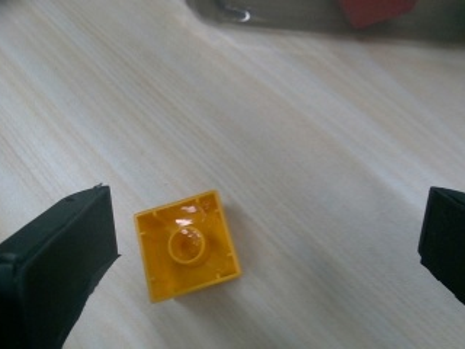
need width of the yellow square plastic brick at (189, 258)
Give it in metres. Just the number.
0.033
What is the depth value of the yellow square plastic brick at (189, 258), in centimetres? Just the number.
11.8
